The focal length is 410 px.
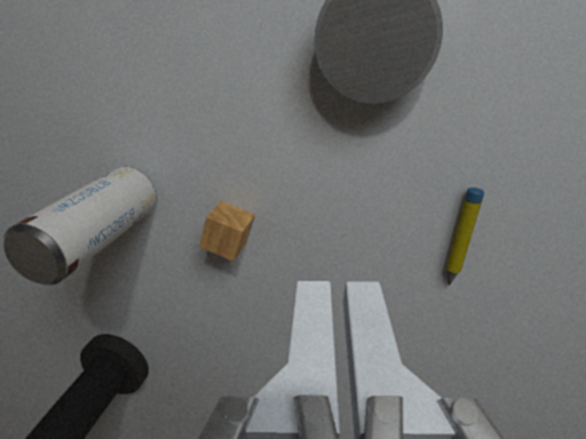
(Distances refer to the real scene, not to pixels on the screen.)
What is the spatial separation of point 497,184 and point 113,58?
343 millimetres

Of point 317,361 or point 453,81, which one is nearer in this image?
point 317,361

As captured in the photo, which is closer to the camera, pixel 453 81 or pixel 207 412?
pixel 453 81

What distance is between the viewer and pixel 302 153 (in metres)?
0.36

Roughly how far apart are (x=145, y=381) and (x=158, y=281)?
0.18 meters

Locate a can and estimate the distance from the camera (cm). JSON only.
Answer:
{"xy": [378, 46], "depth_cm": 27.2}

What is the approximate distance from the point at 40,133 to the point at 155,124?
0.435 ft

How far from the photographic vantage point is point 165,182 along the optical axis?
0.40 m

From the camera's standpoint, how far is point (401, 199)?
13.91 inches

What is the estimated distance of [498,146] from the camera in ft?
1.04

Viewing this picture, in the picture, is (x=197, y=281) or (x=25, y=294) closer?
(x=197, y=281)

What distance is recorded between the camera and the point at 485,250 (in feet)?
1.17

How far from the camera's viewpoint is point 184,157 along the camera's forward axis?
385 mm

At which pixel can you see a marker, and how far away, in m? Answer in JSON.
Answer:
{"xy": [464, 232], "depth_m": 0.339}

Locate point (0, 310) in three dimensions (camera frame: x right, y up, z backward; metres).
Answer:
(-0.403, -0.125, -0.560)

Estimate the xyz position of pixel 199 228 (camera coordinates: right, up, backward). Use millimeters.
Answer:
(-96, -9, -418)

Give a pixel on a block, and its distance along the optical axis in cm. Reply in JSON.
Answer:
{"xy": [227, 230], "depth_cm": 36.7}

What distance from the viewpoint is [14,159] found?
0.43 m

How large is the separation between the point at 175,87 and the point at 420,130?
0.21 meters

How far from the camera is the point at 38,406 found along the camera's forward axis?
650mm
